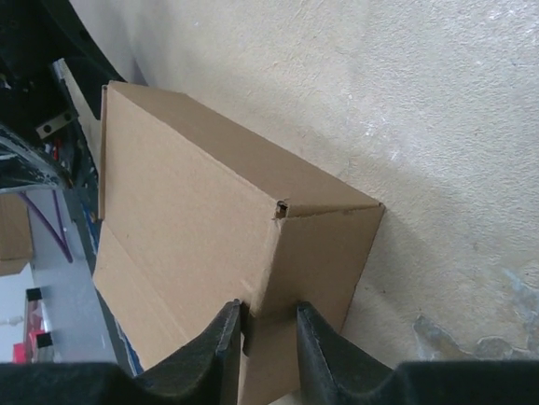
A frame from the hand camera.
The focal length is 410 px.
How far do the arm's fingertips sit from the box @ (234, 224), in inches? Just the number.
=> 1.2
